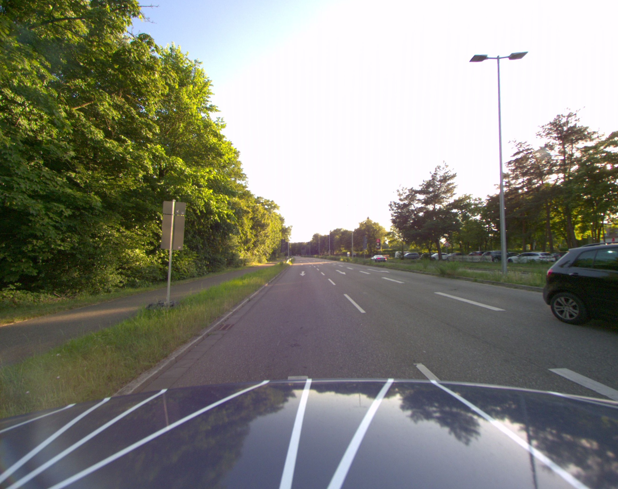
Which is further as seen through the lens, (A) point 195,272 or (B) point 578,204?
(B) point 578,204

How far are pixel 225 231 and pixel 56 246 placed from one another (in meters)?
10.9

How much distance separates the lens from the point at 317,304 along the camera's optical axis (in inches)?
317

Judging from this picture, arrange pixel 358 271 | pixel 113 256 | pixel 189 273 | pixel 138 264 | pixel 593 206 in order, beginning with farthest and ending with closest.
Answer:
1. pixel 593 206
2. pixel 358 271
3. pixel 189 273
4. pixel 138 264
5. pixel 113 256

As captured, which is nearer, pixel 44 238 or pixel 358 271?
pixel 44 238

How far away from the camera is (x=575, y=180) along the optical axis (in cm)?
3133

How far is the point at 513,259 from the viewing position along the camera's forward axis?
2983cm

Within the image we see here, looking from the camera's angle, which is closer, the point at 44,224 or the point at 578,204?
the point at 44,224

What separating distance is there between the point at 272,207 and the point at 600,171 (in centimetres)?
5633

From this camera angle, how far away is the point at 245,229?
29.0 meters

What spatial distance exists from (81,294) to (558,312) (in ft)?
44.6

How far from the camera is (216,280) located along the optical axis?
50.6ft

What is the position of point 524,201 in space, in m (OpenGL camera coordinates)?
(32.20, 6.35, -36.38)

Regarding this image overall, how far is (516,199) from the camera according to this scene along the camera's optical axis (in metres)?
40.5

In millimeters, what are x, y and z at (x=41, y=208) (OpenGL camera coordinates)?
(-8224, 1101, -7529)

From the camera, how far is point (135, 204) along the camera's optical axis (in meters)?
10.5

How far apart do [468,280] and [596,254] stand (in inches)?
306

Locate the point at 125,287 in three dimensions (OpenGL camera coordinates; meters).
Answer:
(-7.99, -1.88, -10.41)

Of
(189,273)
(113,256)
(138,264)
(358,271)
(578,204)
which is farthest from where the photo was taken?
(578,204)

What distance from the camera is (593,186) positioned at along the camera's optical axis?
29.6 metres

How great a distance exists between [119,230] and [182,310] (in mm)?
6013

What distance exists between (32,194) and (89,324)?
449cm

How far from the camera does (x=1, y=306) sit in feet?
22.3
